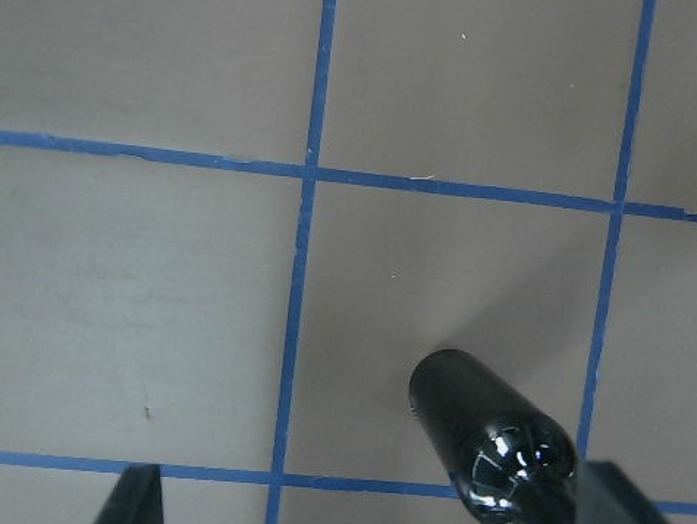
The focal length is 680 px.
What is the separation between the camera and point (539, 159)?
1.718 ft

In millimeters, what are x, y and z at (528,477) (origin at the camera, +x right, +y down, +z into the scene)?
(94, 112, 364)

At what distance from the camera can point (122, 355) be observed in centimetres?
50.6

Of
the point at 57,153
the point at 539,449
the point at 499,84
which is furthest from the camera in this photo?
the point at 499,84

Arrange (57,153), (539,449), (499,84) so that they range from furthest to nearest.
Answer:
(499,84) > (57,153) > (539,449)

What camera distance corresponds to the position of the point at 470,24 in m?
0.50

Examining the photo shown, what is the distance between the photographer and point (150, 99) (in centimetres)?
48.3

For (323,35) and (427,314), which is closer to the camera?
(323,35)

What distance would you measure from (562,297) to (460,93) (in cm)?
17.8

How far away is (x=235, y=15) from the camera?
0.48 meters

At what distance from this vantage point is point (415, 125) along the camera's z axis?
0.51 meters

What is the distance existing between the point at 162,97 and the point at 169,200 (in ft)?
0.25

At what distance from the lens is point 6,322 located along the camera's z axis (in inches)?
19.39

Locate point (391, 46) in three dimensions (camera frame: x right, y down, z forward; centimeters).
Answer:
(3.2, -16.0, 49.8)

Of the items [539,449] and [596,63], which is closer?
[539,449]

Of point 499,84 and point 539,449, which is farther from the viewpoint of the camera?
point 499,84

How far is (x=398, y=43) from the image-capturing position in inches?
19.64

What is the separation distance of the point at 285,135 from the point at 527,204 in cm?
19.3

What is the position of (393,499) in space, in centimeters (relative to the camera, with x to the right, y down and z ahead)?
(3.5, 18.7, 54.8)

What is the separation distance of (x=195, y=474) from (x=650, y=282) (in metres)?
0.39

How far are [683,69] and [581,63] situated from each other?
81 mm

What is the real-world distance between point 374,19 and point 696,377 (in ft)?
1.25

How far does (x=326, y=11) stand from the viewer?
19.26 inches
